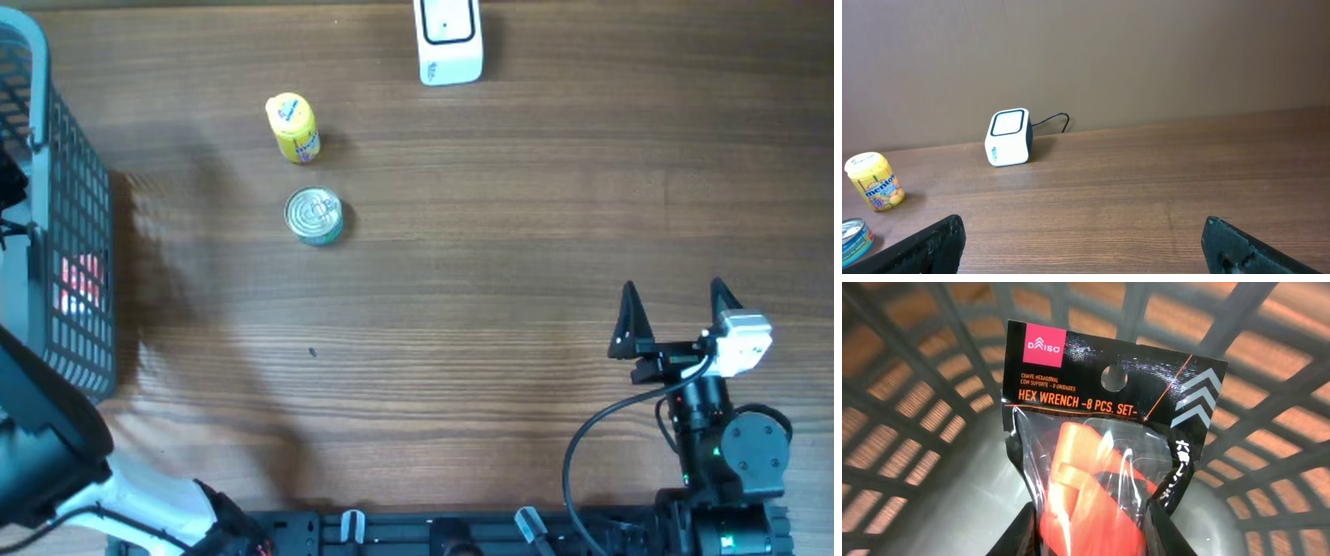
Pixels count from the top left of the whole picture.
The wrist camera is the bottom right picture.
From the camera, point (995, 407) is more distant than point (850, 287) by 11.9 cm.
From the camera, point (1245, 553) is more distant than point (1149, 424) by 8.3 cm.
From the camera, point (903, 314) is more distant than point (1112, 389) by 3.2 cm.
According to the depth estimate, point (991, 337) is 16.8 cm from the camera.
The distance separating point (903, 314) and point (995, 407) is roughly 10.7 cm.
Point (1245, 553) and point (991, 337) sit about 21.8 cm from each other.
